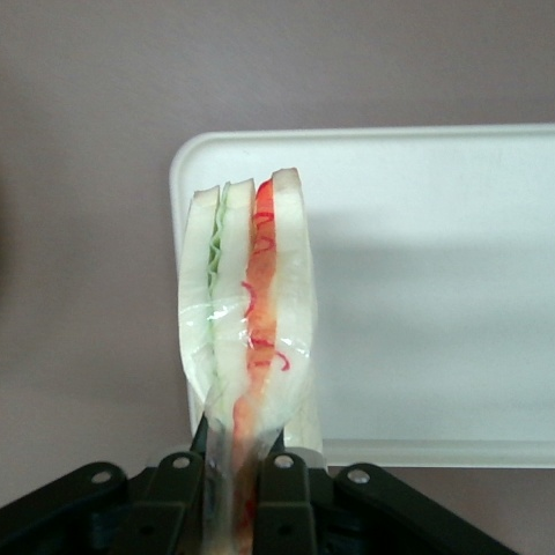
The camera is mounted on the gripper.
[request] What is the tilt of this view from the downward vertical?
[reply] 14°
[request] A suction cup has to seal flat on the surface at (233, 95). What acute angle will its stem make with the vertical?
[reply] 0°
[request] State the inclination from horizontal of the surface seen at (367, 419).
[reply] 1°
